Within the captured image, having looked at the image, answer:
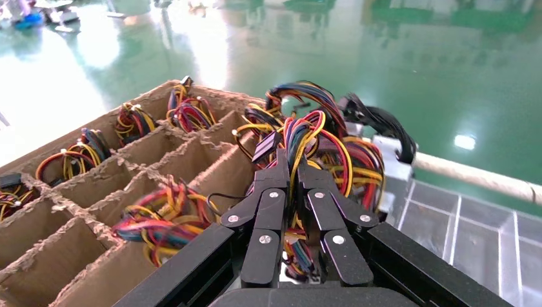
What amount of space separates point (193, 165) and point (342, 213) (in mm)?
354

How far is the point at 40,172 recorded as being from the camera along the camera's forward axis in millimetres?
382

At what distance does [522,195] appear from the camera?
0.42 metres

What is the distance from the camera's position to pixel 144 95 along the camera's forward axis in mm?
516

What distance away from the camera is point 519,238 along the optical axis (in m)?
0.43

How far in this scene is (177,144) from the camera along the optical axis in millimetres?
462

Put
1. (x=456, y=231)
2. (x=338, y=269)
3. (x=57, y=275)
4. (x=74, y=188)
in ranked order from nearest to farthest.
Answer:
(x=338, y=269)
(x=57, y=275)
(x=74, y=188)
(x=456, y=231)

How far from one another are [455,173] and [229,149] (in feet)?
1.22

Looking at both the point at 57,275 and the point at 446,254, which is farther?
the point at 446,254

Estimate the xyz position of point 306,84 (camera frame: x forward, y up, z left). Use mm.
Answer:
(377, 92, -48)

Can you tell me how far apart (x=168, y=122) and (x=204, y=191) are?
0.616 feet

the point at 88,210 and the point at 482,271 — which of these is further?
the point at 482,271

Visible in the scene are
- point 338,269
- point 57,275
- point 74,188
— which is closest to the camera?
point 338,269

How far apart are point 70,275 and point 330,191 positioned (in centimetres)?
34.8

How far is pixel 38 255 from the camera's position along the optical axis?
0.29 m

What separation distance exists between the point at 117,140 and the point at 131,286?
11.35 inches

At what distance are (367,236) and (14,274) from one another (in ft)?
1.15

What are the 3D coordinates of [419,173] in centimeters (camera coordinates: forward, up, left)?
(51.2, -3.7, -27.2)

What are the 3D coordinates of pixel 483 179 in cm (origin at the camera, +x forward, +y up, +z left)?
(44.1, -4.2, -33.9)

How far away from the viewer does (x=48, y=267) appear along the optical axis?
0.30 meters

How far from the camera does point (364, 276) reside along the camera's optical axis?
76 mm

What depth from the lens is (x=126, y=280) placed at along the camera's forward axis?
271 mm

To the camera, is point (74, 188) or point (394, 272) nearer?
point (394, 272)
